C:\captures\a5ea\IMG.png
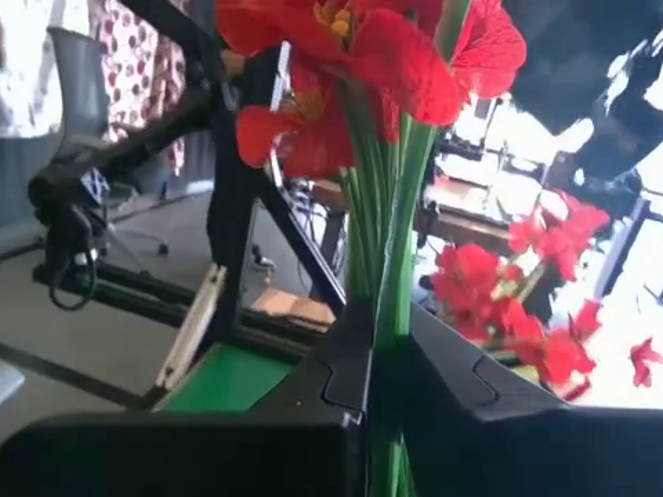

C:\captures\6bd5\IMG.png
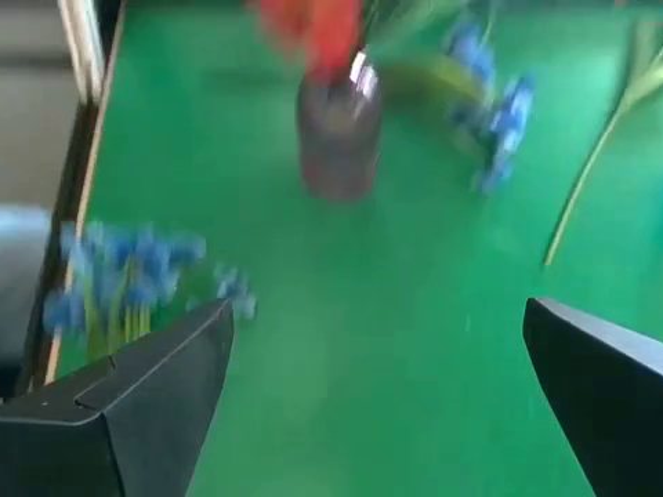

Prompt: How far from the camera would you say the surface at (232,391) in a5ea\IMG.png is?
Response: 0.515 m

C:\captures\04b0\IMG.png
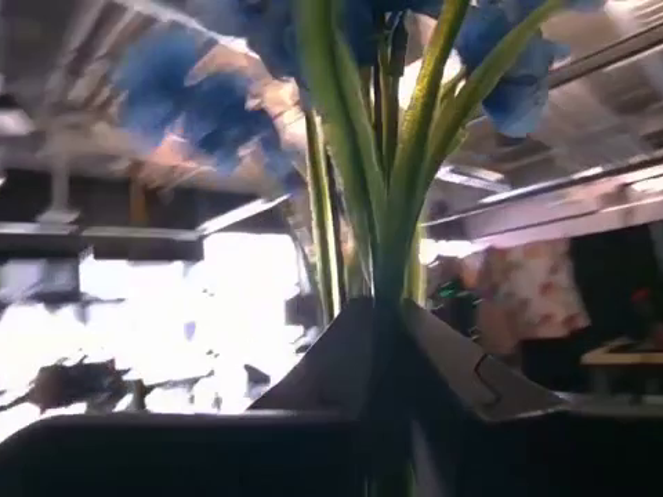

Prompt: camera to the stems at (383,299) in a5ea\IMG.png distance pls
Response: 0.095 m

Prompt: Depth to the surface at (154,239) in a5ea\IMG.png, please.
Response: 2.832 m

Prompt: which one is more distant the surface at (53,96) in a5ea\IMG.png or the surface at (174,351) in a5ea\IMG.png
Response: The surface at (53,96) in a5ea\IMG.png

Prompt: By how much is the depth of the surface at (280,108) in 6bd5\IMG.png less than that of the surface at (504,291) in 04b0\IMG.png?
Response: 3.785 m

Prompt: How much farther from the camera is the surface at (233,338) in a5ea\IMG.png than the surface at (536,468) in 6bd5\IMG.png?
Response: 0.295 m

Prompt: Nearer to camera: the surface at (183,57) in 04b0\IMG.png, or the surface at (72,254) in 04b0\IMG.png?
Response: The surface at (183,57) in 04b0\IMG.png

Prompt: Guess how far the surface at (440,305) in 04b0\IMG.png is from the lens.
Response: 4.080 m

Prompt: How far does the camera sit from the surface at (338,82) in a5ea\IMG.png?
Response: 0.098 m

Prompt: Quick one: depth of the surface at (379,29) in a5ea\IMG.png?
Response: 0.089 m

